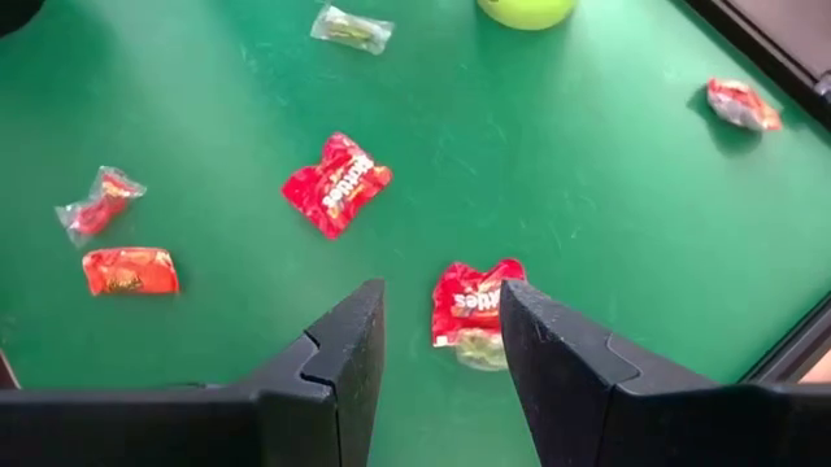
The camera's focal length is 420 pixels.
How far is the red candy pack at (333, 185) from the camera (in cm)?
37.2
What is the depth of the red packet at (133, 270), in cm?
35.4
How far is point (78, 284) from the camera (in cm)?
35.6
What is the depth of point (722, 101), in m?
0.399
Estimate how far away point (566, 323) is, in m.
0.078
